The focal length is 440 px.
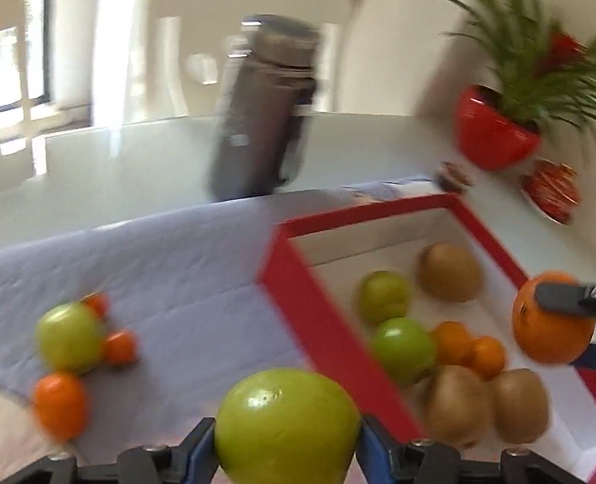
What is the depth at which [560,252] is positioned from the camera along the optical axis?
61.8 centimetres

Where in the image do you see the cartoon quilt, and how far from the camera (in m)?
(180, 274), 0.335 m

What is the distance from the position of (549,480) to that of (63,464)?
10.6 cm

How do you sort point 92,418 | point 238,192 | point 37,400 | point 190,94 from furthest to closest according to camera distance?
point 190,94 → point 238,192 → point 92,418 → point 37,400

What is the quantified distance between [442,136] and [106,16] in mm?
1091

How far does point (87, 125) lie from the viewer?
166.9cm

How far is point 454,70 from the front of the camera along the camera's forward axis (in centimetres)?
69.9

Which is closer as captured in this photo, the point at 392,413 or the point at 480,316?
the point at 392,413

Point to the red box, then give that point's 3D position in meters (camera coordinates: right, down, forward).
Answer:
(285,268), at (-0.009, 0.019, 0.319)

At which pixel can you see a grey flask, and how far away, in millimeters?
(265, 110), 367 millimeters

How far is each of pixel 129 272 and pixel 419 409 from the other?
0.249 m

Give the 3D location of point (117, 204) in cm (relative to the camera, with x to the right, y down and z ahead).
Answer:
(-17.6, -4.2, 40.7)

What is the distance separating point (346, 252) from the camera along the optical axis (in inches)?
15.80

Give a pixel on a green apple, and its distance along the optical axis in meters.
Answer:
(288, 438), 0.114 meters

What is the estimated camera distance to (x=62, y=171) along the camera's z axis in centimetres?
42.0

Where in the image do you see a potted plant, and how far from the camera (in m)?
[506, 121], 0.622 m

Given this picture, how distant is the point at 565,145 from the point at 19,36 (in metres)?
0.858

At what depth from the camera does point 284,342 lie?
0.325 m

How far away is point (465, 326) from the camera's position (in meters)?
0.394

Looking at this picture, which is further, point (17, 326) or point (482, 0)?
point (482, 0)

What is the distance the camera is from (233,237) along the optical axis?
372 mm

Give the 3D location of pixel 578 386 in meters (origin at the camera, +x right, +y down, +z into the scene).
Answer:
(0.265, 0.122, 0.333)
